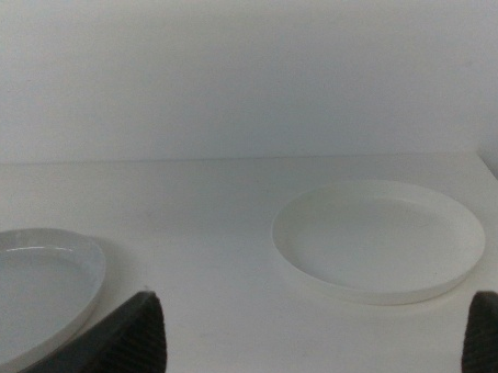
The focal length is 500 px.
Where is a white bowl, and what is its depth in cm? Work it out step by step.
Pixel: (378, 239)
Endpoints: (273, 242), (485, 242)
Size in pixels = 485 - 273 = 212 px
True size ≈ 18.4 cm
Depth = focal length · true size / size in pixels = 500 · 18.4 / 212 = 43.4 cm
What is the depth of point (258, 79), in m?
0.604
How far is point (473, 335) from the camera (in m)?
0.114
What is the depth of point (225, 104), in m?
0.621
